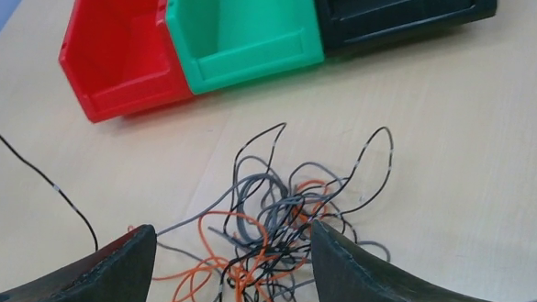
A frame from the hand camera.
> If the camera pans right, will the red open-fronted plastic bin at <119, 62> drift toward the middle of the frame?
No.
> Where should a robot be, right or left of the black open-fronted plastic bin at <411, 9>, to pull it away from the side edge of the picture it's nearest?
Left.
